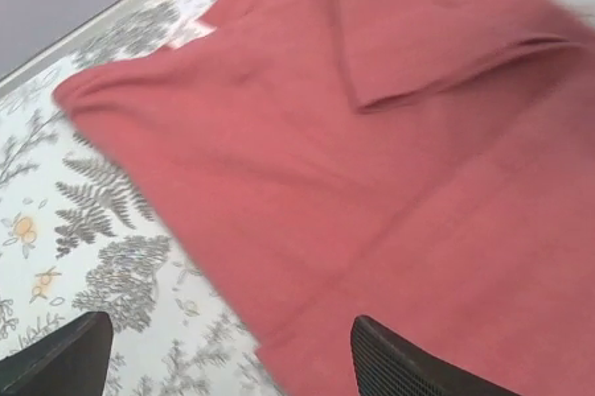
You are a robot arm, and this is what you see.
<question>Where's the cloth located at (292, 136) relative to the claw, left or right?</question>
<answer>Right.</answer>
<question>What's the forward offset of the cloth located at (292, 136) from the fingertips along the tool axis?</question>
<answer>Roughly 17.7 cm.</answer>
